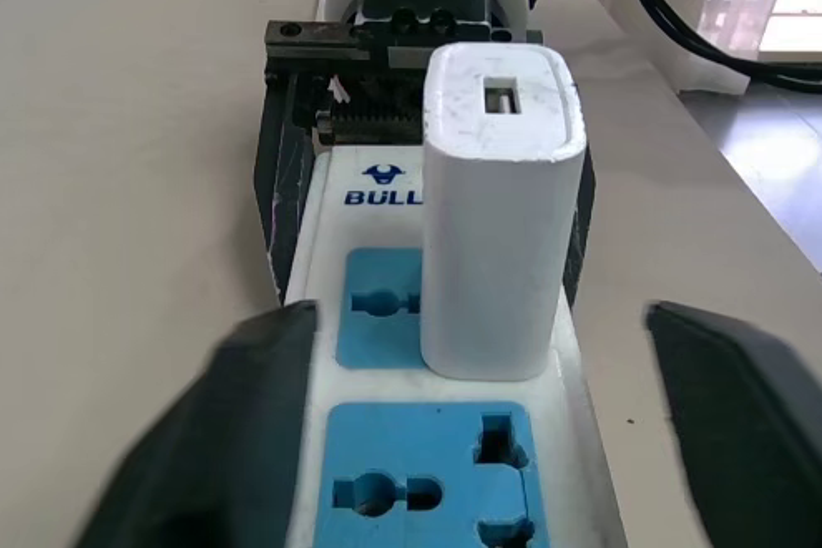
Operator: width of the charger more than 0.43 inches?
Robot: Yes.
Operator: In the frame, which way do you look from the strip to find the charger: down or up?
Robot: up
